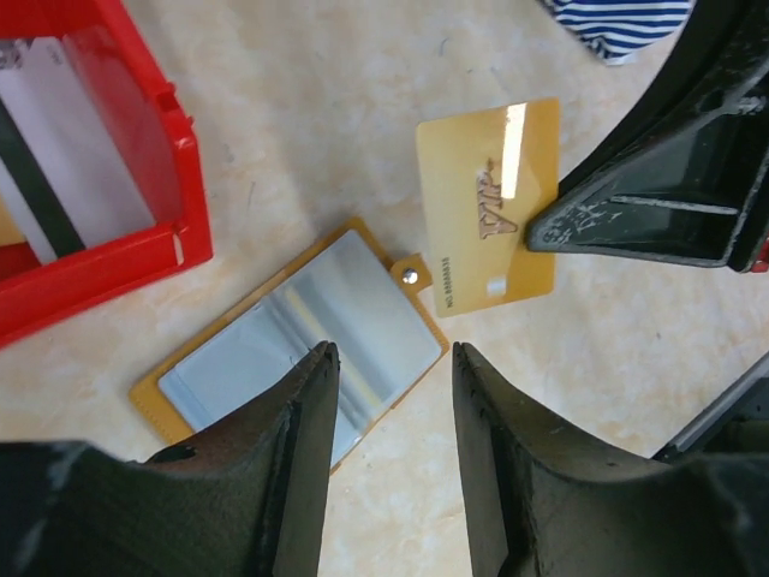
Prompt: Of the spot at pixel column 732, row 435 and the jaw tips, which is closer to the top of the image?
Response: The jaw tips.

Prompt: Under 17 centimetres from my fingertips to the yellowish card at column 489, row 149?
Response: Yes.

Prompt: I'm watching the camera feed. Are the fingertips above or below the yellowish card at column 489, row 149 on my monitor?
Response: Below.

